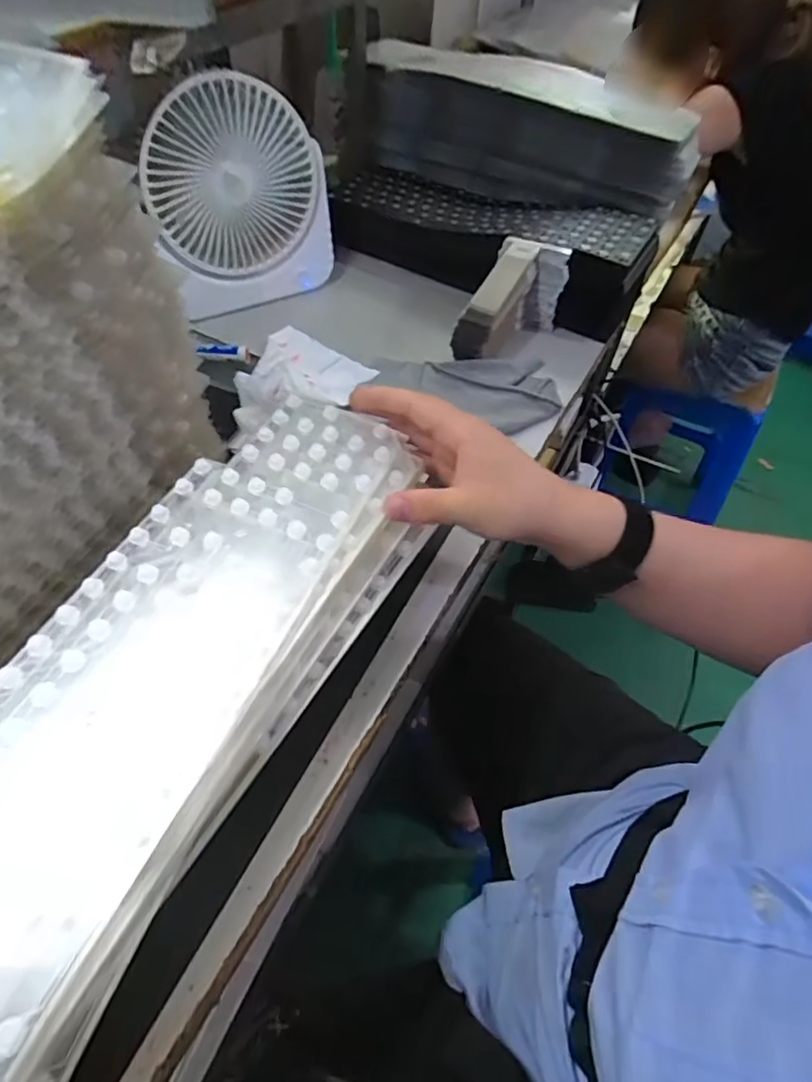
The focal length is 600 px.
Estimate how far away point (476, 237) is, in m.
0.642
